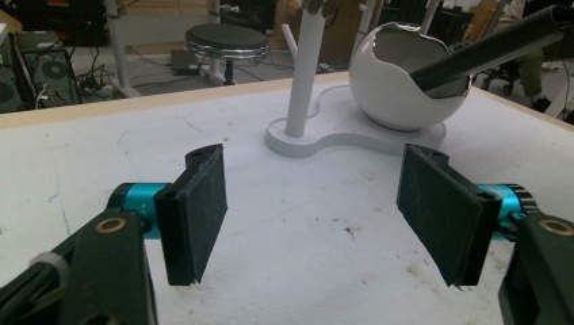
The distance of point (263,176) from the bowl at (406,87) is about 16.8 centimeters.
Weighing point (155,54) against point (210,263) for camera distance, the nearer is point (210,263).
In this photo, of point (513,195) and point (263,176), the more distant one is point (263,176).
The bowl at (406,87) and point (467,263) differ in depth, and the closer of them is point (467,263).
